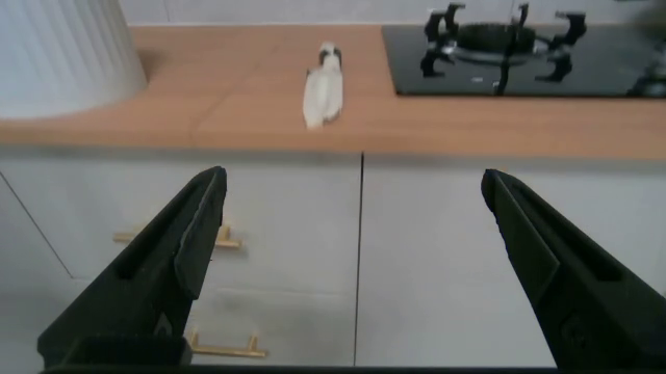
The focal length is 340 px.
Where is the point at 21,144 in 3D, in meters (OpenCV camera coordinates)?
(-0.297, -0.040, 0.325)

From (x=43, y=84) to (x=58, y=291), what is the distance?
13.00 inches

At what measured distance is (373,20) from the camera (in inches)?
30.48

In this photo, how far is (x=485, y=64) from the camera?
480mm

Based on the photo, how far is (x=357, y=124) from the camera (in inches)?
12.80

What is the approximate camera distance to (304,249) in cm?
40.5

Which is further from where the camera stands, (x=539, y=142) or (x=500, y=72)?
(x=500, y=72)

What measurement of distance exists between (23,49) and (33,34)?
0.62 inches

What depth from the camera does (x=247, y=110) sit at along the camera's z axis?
352 millimetres

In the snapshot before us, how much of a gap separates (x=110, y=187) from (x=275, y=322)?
0.293 m

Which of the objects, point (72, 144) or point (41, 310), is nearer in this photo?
point (72, 144)

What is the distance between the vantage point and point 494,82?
0.417m

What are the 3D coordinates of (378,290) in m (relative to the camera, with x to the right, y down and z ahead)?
(0.061, 0.137, 0.449)

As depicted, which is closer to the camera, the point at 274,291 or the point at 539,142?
the point at 539,142

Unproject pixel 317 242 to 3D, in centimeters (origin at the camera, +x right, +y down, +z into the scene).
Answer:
(-1.6, 6.5, 39.7)

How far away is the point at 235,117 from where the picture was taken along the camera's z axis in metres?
0.337

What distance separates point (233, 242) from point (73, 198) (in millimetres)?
180

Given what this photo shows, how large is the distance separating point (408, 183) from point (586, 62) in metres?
0.368

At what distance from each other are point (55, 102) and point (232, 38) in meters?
0.381

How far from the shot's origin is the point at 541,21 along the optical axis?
2.492 ft

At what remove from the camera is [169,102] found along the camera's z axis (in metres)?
0.371
